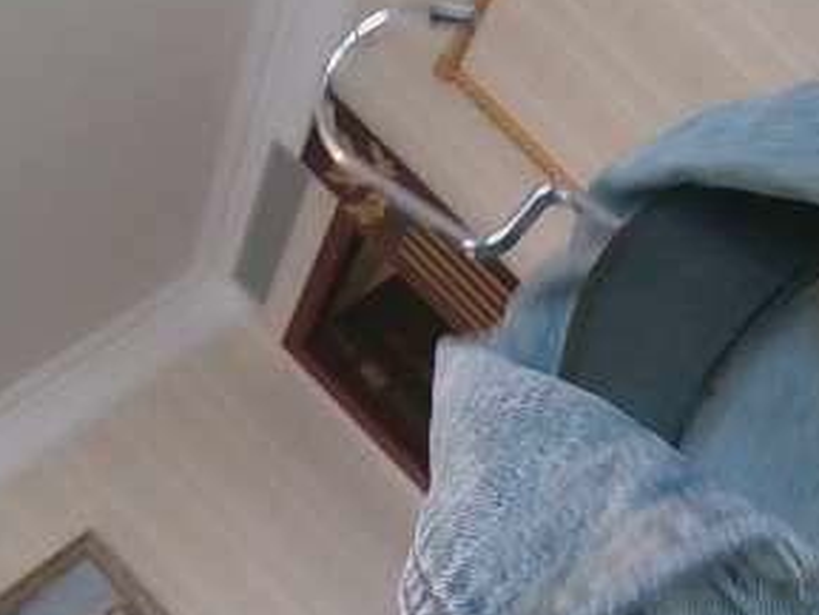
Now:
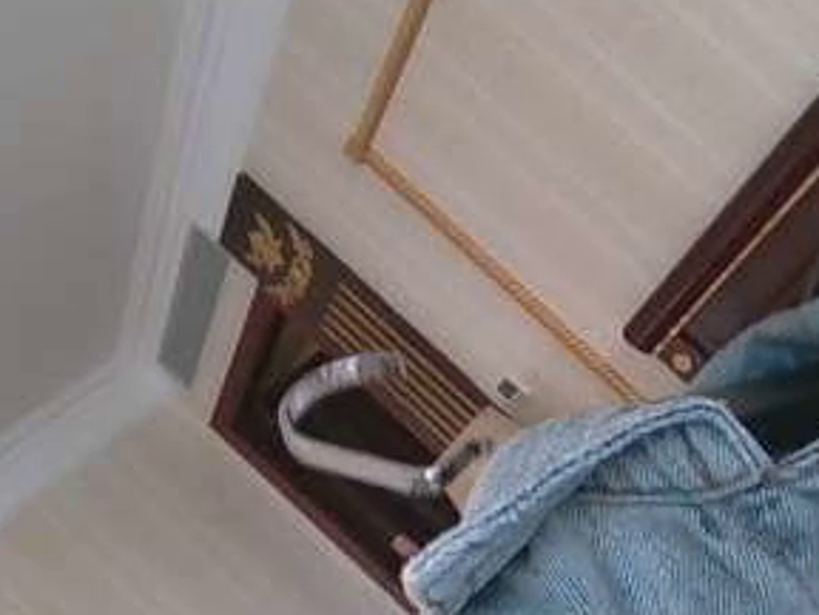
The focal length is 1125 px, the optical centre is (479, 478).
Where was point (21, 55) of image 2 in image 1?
out of view
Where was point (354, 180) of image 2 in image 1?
[441, 101]
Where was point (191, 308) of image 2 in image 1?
[269, 225]
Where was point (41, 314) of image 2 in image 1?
[121, 224]
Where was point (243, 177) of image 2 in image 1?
[328, 93]
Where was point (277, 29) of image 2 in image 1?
out of view
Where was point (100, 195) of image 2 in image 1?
[185, 105]
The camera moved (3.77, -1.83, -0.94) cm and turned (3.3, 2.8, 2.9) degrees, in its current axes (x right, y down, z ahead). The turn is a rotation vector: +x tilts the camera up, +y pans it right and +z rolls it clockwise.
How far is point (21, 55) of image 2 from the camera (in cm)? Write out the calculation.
Match in image 1: out of view, so can't triangulate
Depth ~ 240.0 cm
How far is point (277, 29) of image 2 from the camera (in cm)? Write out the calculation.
Match in image 1: out of view, so can't triangulate
Depth ~ 267.6 cm
